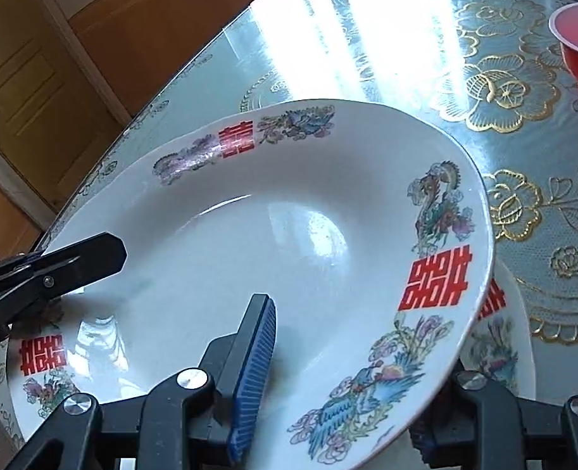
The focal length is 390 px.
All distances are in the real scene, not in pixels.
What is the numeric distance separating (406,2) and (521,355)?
0.496 metres

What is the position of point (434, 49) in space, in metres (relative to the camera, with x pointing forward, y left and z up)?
(0.341, -0.145, 0.186)

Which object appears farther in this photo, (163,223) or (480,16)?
(480,16)

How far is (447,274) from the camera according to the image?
96 mm

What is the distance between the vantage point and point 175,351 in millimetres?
152

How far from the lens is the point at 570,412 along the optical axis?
0.058 m

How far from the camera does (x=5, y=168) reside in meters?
1.971

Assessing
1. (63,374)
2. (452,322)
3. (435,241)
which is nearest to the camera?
(452,322)

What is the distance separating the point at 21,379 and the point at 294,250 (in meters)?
0.129

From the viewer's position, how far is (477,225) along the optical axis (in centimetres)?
9.6

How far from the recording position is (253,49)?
525 millimetres

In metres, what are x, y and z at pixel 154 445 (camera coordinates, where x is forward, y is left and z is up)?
(0.061, 0.025, -0.039)

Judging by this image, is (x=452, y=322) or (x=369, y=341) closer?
(x=452, y=322)

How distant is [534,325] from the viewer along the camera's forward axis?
0.161m

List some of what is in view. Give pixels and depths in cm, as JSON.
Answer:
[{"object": "held plate", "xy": [276, 253], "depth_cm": 15.9}]

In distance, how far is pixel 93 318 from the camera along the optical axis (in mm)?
165

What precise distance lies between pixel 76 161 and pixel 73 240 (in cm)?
269.3

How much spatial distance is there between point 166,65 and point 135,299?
225.4 centimetres
